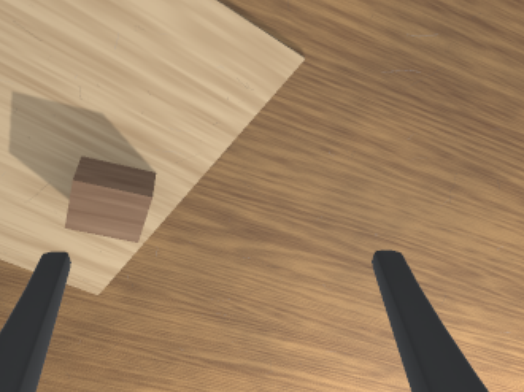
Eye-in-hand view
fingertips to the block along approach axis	10.2 centimeters
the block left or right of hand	Left
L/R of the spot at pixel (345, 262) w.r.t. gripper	Right
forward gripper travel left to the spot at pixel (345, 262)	12.4 centimeters
